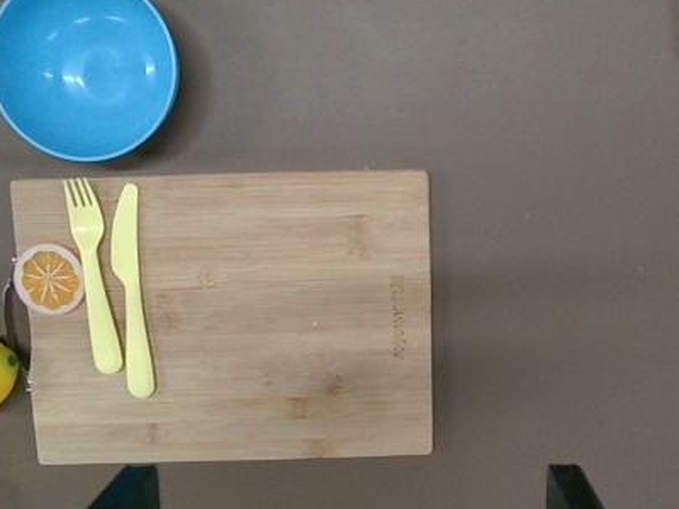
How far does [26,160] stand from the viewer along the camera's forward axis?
54.7 centimetres

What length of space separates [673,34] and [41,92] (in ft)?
1.620

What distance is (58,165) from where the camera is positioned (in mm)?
546

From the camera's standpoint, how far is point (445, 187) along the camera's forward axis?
530mm

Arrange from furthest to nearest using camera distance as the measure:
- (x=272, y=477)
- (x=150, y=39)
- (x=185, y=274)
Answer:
1. (x=272, y=477)
2. (x=185, y=274)
3. (x=150, y=39)

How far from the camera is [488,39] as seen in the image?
509 millimetres

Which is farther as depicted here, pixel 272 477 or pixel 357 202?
pixel 272 477

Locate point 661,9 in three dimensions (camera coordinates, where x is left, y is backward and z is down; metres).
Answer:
(-0.256, -0.496, -0.196)

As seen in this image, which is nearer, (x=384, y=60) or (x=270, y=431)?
(x=384, y=60)

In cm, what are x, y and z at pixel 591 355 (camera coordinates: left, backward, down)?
(-21.4, -54.5, 8.6)

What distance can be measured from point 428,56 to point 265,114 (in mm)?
138

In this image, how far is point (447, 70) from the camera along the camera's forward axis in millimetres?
515

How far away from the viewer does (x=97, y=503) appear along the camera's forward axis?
0.450ft

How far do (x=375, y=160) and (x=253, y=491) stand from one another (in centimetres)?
30.3

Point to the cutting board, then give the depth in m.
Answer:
(274, 316), 0.542 m

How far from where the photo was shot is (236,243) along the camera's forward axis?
53.4 centimetres

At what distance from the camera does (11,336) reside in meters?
0.570

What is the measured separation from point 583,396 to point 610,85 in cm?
26.1
